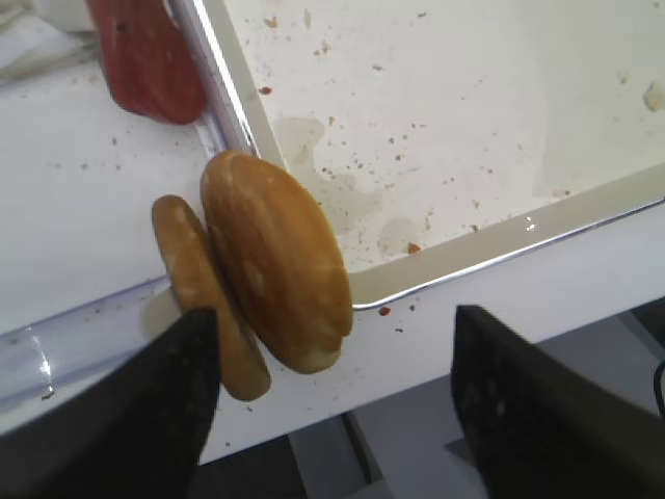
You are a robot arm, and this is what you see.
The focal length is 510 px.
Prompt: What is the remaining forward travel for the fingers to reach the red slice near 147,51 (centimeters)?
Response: The red slice near 147,51: 9.2cm.

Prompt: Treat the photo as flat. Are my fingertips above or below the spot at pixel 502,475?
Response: The fingertips appear above the spot at pixel 502,475 in the photo.

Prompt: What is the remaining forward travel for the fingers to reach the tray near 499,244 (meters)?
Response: Close to 0.119m.

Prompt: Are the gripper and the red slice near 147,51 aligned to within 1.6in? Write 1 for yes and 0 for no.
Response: 0

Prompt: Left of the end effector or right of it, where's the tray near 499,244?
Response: Looks like right.

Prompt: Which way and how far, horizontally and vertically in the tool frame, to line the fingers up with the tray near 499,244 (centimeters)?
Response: The gripper should go 7.9cm right and 2.7cm down.

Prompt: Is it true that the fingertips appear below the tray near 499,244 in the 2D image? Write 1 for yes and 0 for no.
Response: 1.

